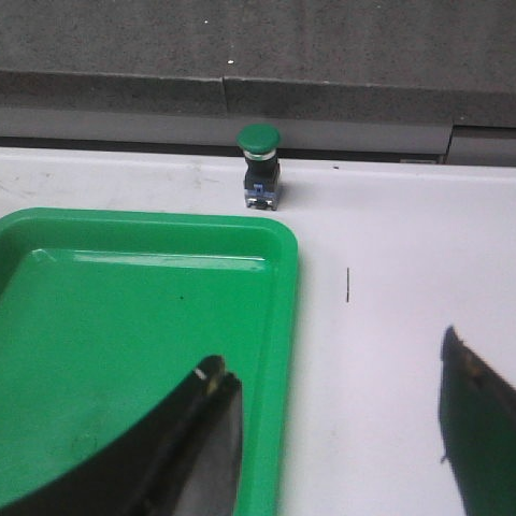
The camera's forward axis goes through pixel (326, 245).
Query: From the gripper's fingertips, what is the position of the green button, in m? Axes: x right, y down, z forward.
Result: (-0.062, -0.126, 0.350)
